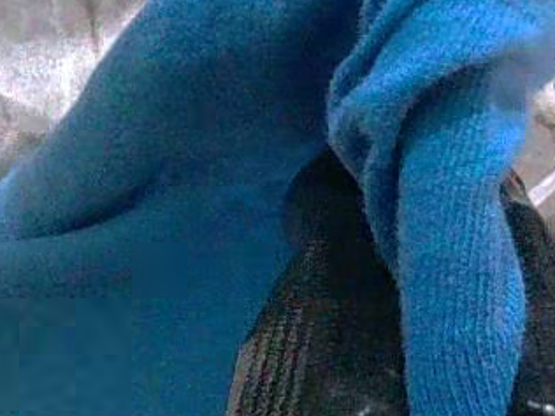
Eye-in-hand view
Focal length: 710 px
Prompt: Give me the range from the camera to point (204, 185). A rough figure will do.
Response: approx. 10 centimeters

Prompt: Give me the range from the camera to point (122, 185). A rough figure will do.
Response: approx. 11 centimeters

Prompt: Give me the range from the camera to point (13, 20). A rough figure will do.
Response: approx. 81 centimeters

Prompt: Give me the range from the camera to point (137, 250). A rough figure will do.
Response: approx. 12 centimeters

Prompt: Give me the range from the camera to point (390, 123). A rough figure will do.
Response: approx. 6 centimeters

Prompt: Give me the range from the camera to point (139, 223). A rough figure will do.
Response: approx. 12 centimeters

